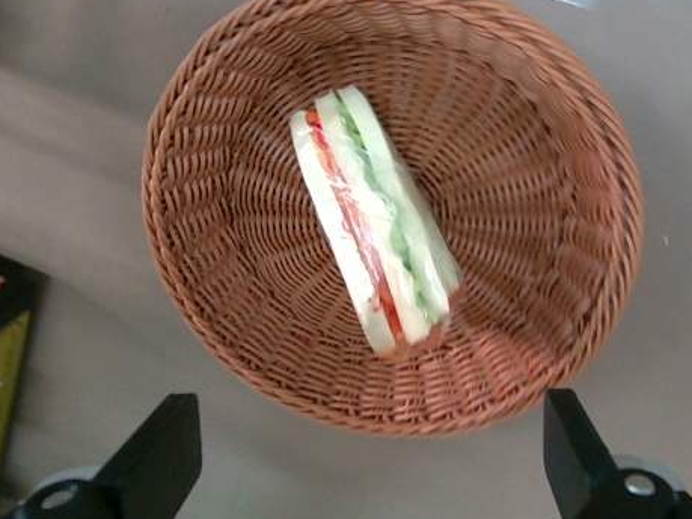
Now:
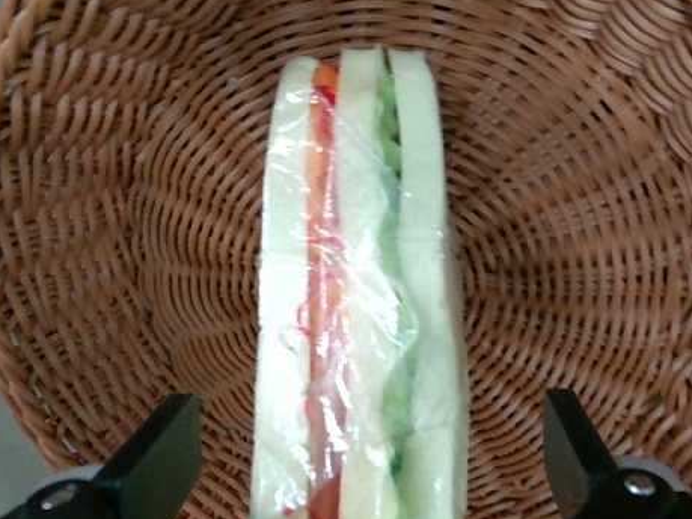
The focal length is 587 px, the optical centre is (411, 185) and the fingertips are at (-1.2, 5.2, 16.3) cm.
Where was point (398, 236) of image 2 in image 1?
[373, 173]
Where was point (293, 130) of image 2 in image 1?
[307, 149]
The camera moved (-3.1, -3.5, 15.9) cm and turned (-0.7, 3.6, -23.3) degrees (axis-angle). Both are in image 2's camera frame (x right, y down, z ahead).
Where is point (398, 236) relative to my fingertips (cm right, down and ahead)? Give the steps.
Same point in image 1: (373, 173)
Lens distortion: small
With the camera's turn undone = (373, 173) rotated by (0.7, -3.6, 23.3) degrees = (346, 144)
Parallax in y = 144 - 236 = -92 px
Pixels from centre = 144 - 185 = -41 px
Depth = (focal length * move down - pixels from centre * move ahead) / parallax = (587 * (-3.5) - (-41) * 15.9) / (-92) = (-2054.5 - (-651.9)) / (-92) = -1402.6 / (-92) = 15.2 cm
Right of the camera = (x - centre x) * depth / focal length = (398 - 411) * 15.2 / 587 = -0.3 cm
Down from the camera = (y - centre y) * depth / focal length = (236 - 185) * 15.2 / 587 = 1.3 cm
From the fingertips = (right, down, depth) - fingertips = (-0.3, 1.3, 15.2) - (-1.2, 5.2, 16.3) = (0.9, -3.9, -1.1) cm
Is that point where the fingertips would close? no
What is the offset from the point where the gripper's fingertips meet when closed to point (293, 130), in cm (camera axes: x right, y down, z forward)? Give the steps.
Same point in image 1: (307, 149)
Lens distortion: small
With the camera's turn undone = (307, 149) rotated by (0.7, -3.6, 23.3) degrees = (294, 95)
Parallax in y = 95 - 130 = -35 px
Pixels from centre = 95 - 185 = -90 px
Depth = (focal length * move down - pixels from centre * move ahead) / parallax = (587 * (-3.5) - (-90) * 15.9) / (-35) = (-2054.5 - (-1431)) / (-35) = -623.5 / (-35) = 17.8 cm
Right of the camera = (x - centre x) * depth / focal length = (293 - 411) * 17.8 / 587 = -3.6 cm
Down from the camera = (y - centre y) * depth / focal length = (130 - 185) * 17.8 / 587 = -1.7 cm
From the fingertips = (right, down, depth) - fingertips = (-3.6, -1.7, 17.8) - (-1.2, 5.2, 16.3) = (-2.4, -6.9, 1.5) cm
Is that point where the fingertips would close? no
